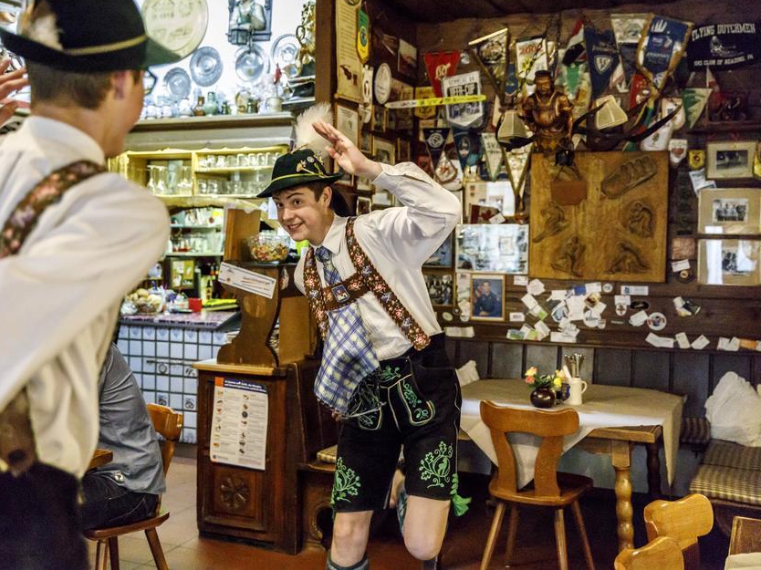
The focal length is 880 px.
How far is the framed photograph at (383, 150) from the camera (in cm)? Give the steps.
Endpoints: (381, 137), (381, 163)
Physical size ≈ 16.8 cm
Apparent size = 163 - 137 = 26 px
Depth = focal length · physical size / apparent size = 880 · 16.8 / 26 = 568.6 cm
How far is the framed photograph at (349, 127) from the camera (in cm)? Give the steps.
Endpoints: (335, 104), (357, 145)
Physical size ≈ 28.3 cm
Apparent size = √((357 - 335)² + (145 - 104)²) = 47 px
Depth = focal length · physical size / apparent size = 880 · 28.3 / 47 = 529.9 cm
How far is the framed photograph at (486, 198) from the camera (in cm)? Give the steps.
Endpoints: (464, 198), (515, 198)
Physical size ≈ 34.6 cm
Apparent size = 515 - 464 = 51 px
Depth = focal length · physical size / apparent size = 880 · 34.6 / 51 = 597.0 cm
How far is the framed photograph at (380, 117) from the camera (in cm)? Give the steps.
Endpoints: (381, 105), (381, 132)
Physical size ≈ 17.8 cm
Apparent size = 132 - 105 = 27 px
Depth = focal length · physical size / apparent size = 880 · 17.8 / 27 = 580.1 cm
